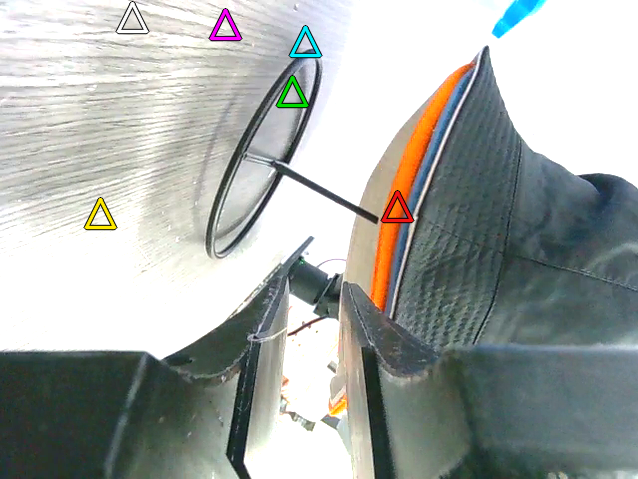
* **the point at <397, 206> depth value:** 0.180 m
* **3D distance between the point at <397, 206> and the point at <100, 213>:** 0.122 m
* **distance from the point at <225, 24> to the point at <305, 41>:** 0.093 m
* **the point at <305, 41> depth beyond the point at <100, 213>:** 0.092 m
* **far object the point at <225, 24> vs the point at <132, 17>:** the point at <225, 24>
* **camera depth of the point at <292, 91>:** 0.255 m
